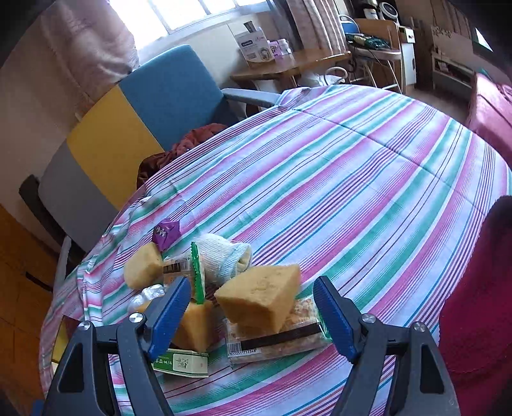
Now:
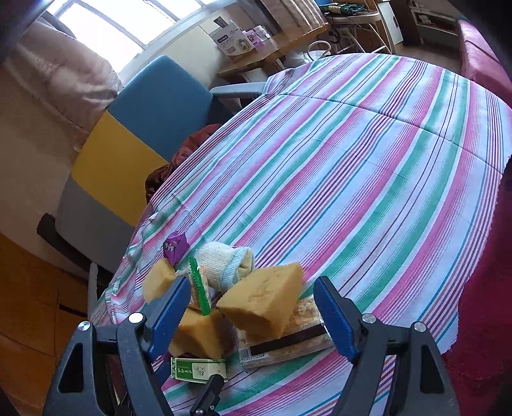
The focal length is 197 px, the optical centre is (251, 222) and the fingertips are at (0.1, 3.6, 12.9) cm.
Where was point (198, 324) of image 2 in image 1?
[191, 313]
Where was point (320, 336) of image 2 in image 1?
[313, 335]
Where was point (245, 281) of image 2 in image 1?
[244, 276]
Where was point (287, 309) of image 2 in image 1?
[286, 306]
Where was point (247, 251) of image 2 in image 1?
[247, 247]
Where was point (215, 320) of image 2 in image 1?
[206, 311]
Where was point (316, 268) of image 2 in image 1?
[312, 273]
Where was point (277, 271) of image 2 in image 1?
[278, 270]
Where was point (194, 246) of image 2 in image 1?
[186, 235]
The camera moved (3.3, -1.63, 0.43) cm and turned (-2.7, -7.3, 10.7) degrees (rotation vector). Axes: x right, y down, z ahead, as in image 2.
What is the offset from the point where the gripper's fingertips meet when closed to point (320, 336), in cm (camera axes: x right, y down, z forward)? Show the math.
In image 1: (313, 335)
Lens distortion: too large to triangulate
Depth by eye ≈ 13.5 cm
Right of the camera ≈ 5.6 cm
Down from the camera ≈ 9.3 cm
From the fingertips = (right, down, depth) − fingertips = (5.6, 9.3, 13.5) − (0.1, 3.6, 12.9) = (5.5, 5.7, 0.6) cm
Between the fingers? no
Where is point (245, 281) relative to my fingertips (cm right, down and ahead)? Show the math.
In image 1: (244, 276)
Lens distortion: small
With the camera's turn undone = (244, 276) rotated by (2.7, 7.3, -10.7) degrees = (278, 265)
Parallax in x = 278 − 245 = 33 px
Pixels from centre = 278 − 251 = 27 px
Depth = (focal length × move right − pixels from centre × move ahead) / parallax = (197 × 3.3 − 27 × 0.43) / 33 = (650.1 − 11.61) / 33 = 638.49 / 33 = 19.3 cm
Right of the camera ≈ -0.7 cm
Down from the camera ≈ 6.0 cm
From the fingertips = (right, down, depth) − fingertips = (-0.7, 6.0, 19.3) − (0.1, 3.6, 12.9) = (-0.8, 2.4, 6.4) cm
Between the fingers? no
